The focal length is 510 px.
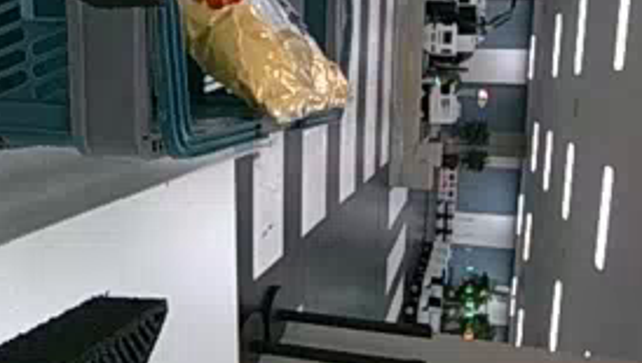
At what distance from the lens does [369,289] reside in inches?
231.16

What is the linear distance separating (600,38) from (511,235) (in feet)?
21.04

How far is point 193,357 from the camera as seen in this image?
1.886ft

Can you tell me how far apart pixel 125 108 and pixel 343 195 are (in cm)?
412.3

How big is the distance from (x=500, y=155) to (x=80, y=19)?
12.69m

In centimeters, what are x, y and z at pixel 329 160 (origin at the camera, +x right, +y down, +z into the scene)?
(6.9, -16.1, 380.6)

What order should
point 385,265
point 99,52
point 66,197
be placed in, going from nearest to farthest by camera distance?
1. point 99,52
2. point 66,197
3. point 385,265

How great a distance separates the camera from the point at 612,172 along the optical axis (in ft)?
18.53

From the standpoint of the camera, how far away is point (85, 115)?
21.7 cm

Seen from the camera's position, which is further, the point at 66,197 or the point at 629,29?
the point at 629,29

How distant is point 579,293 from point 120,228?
7.59m

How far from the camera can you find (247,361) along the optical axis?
2550 millimetres

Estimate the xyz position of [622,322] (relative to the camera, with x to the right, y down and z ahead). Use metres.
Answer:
(3.091, 1.448, 5.063)

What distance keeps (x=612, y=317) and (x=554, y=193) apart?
171.86 inches

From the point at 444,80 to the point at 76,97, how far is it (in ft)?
30.66

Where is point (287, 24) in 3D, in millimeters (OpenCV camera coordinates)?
(-23, -110, 351)

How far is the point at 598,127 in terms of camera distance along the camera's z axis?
6.36m

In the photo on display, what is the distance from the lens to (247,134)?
11.04 inches

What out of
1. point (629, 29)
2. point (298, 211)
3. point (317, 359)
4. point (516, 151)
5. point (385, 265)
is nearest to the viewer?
point (317, 359)

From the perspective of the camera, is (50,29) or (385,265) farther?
(385,265)

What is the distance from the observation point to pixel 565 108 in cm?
859.5

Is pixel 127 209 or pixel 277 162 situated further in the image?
pixel 277 162

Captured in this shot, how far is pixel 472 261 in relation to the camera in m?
12.35
